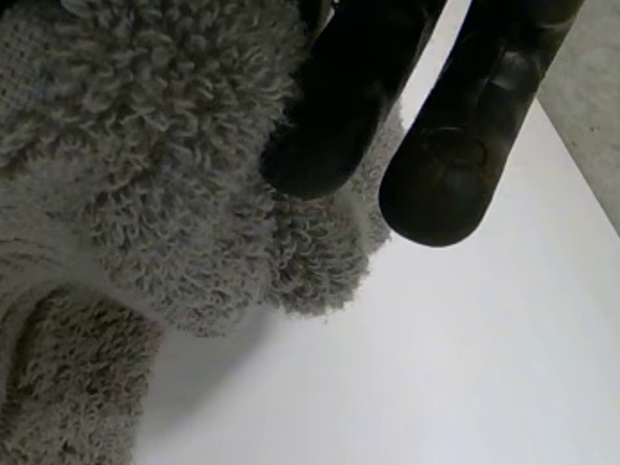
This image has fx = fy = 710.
10 cm — is the surface at [511, 394] closer than that to the camera? Nope.
Which lies at the greater depth: the surface at [597, 275] or the surface at [568, 329]? Reply in plain English. The farther one is the surface at [597, 275].
What is the depth value of the surface at [292, 447]? Reply in plain English. Around 19.3 cm.
